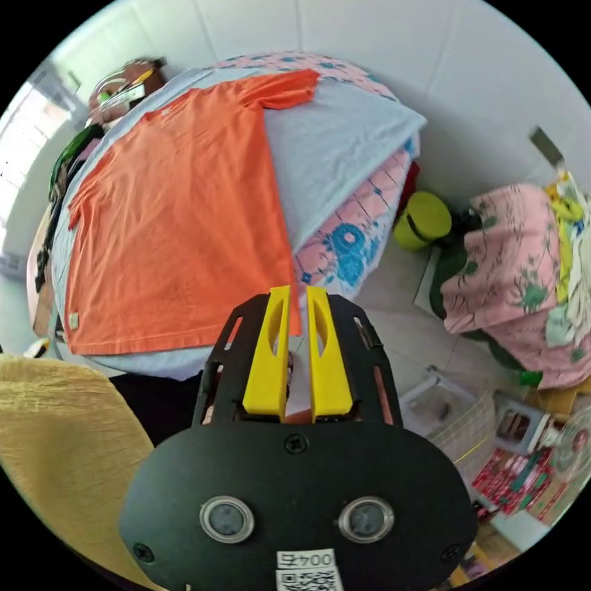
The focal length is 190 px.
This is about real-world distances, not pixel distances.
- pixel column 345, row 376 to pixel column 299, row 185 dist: 24.8 centimeters
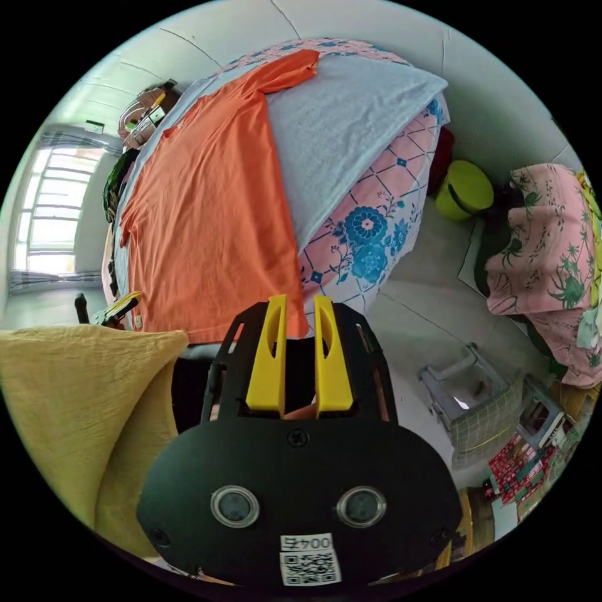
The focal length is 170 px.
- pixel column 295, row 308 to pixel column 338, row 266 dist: 6.0 centimeters
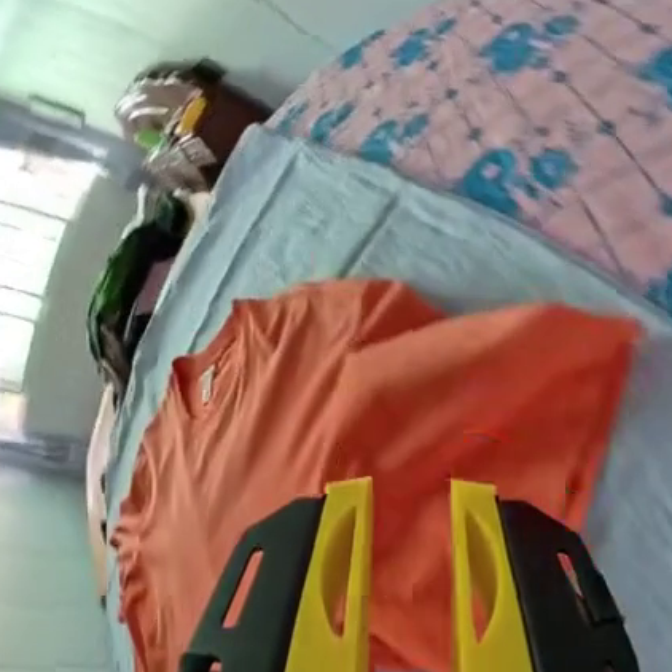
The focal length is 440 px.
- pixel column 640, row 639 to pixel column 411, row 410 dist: 14.5 centimeters
